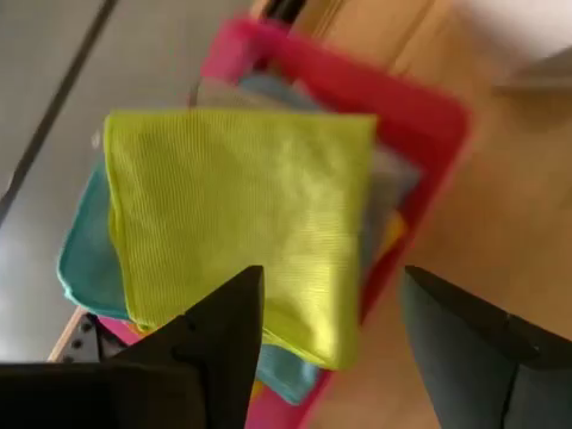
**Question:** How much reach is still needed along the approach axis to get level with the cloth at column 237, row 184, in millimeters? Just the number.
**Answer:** 116

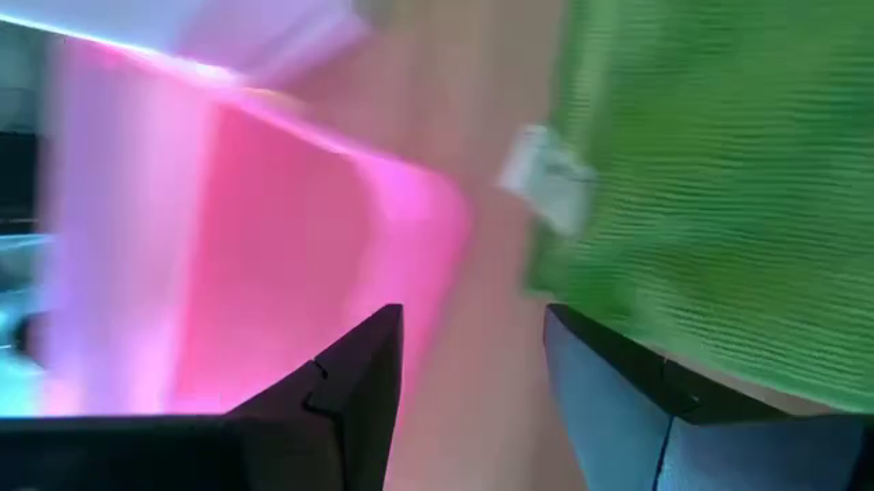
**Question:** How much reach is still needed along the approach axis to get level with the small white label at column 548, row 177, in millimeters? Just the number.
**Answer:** 58

